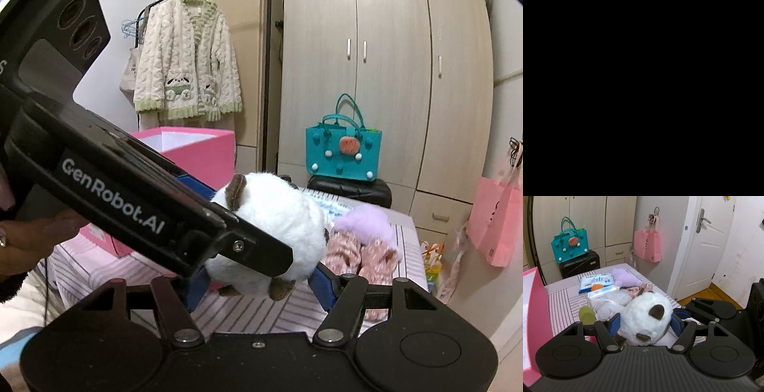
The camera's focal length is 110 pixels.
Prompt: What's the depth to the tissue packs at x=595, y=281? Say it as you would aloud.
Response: thirty-three centimetres

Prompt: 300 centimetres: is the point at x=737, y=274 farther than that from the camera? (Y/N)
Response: N

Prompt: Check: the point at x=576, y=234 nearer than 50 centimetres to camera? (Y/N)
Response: N

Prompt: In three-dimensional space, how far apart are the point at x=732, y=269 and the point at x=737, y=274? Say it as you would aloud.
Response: ten centimetres

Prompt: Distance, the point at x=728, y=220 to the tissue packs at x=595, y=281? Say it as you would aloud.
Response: one hundred fifty-four centimetres

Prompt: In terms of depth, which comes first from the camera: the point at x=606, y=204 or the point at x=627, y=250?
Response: the point at x=606, y=204

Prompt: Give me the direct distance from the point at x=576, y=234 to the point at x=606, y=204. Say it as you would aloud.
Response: forty-four centimetres

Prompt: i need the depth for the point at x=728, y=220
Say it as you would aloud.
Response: eighty-eight centimetres

